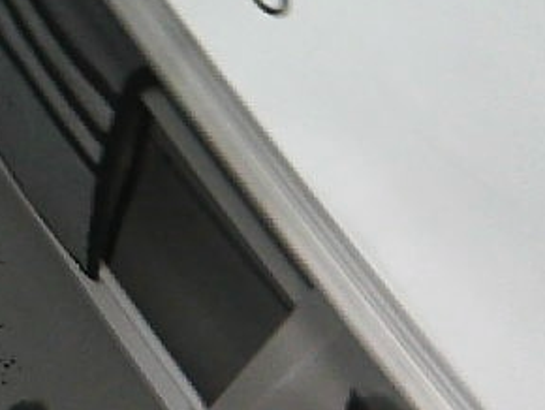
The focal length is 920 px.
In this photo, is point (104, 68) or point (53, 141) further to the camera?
point (53, 141)

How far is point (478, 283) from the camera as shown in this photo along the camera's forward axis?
11.39 inches

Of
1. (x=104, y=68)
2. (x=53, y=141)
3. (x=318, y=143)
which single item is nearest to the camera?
(x=318, y=143)

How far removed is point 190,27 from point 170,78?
1.9 cm

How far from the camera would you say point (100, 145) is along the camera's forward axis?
1.678ft

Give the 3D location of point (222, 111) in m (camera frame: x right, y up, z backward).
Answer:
(-0.018, 0.033, -0.324)

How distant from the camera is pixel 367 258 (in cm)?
30.8

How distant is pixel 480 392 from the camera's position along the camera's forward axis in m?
0.296

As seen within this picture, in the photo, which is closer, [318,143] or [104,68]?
[318,143]

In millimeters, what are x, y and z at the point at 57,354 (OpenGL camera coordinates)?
(-261, -181, -1099)

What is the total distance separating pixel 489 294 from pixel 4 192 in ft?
3.186

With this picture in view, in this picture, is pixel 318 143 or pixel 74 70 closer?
pixel 318 143

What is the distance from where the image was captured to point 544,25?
267 mm

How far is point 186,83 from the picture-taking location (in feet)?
1.074

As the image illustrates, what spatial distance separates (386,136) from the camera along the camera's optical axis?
0.297 meters

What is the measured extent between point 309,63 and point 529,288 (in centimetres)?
10.0

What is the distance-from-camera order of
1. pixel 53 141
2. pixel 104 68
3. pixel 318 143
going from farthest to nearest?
pixel 53 141
pixel 104 68
pixel 318 143

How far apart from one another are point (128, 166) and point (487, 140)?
28.5 centimetres

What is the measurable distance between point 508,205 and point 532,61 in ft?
0.140

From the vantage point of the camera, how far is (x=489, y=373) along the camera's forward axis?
0.293 m

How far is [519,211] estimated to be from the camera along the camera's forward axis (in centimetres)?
27.9

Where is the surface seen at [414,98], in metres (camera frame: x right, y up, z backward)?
(0.044, 0.033, -0.290)
